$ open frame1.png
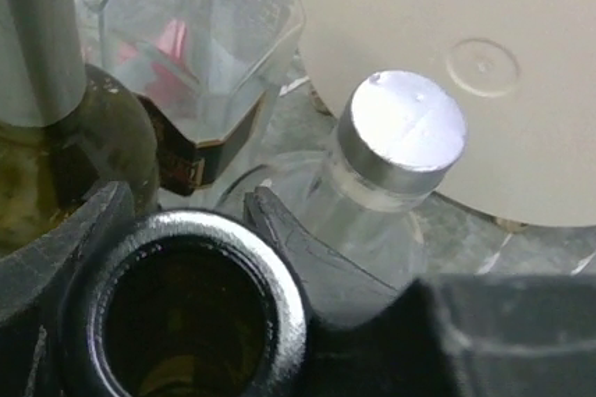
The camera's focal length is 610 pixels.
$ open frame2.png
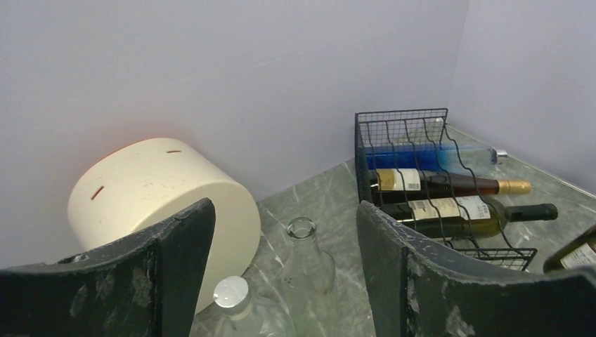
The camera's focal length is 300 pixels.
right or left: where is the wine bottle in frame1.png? left
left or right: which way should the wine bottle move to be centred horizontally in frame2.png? left
